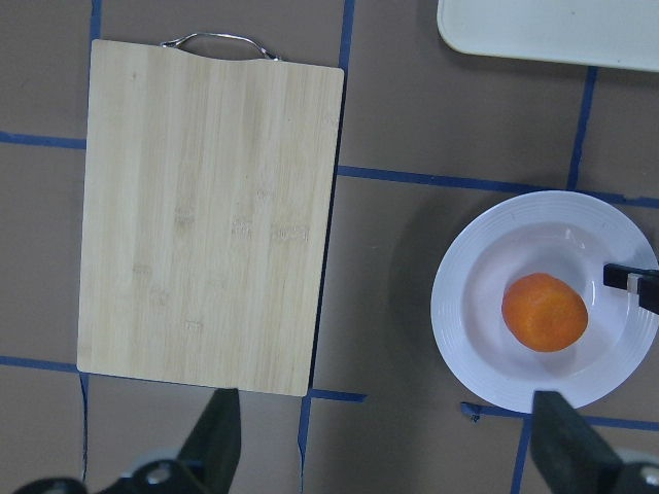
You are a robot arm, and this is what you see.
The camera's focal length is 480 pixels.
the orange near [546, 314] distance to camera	17 inches.
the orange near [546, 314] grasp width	3 inches.
